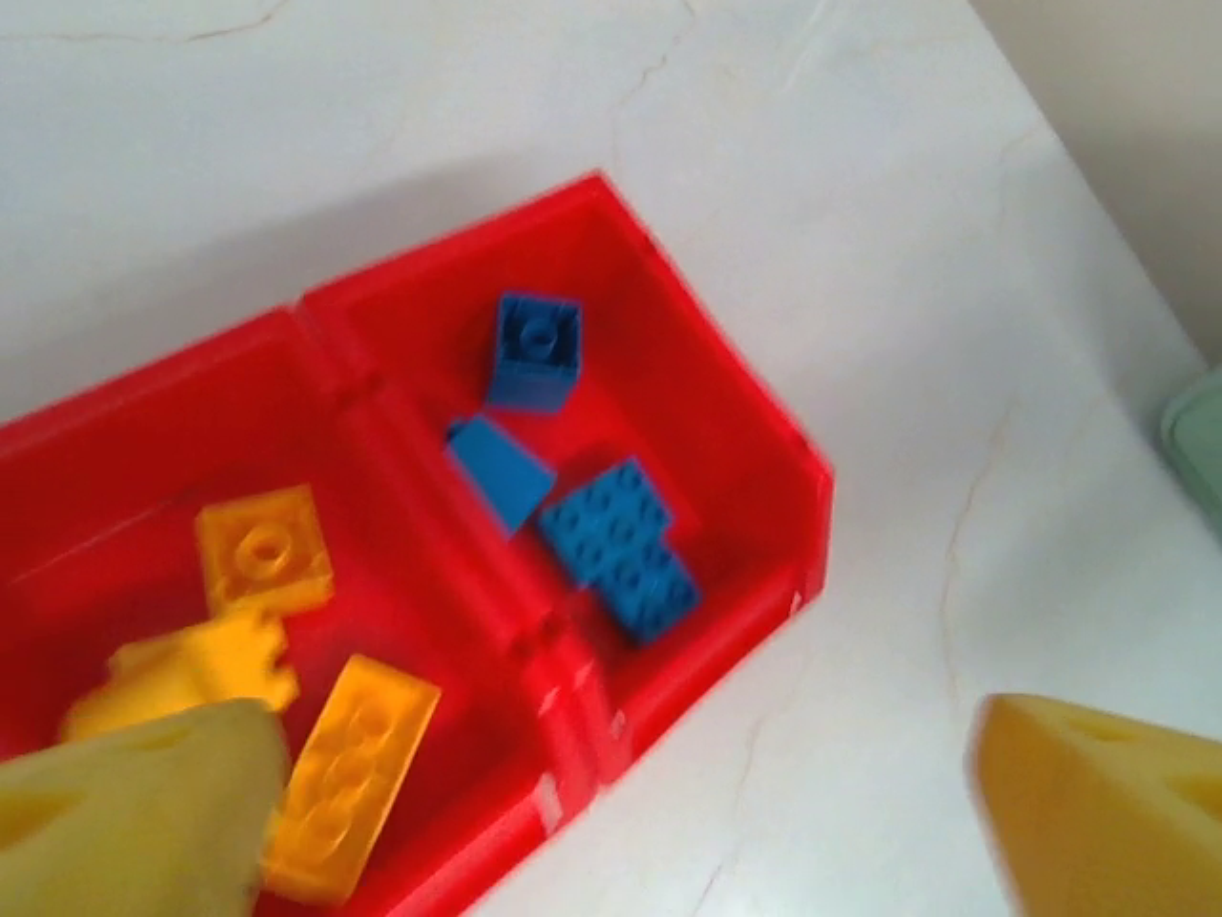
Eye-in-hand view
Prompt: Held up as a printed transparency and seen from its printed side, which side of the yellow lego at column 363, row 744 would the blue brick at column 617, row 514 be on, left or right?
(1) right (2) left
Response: 1

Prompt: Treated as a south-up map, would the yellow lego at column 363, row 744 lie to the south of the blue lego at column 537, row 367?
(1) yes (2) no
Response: 2

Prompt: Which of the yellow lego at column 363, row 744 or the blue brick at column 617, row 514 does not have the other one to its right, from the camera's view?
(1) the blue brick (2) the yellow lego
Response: 1

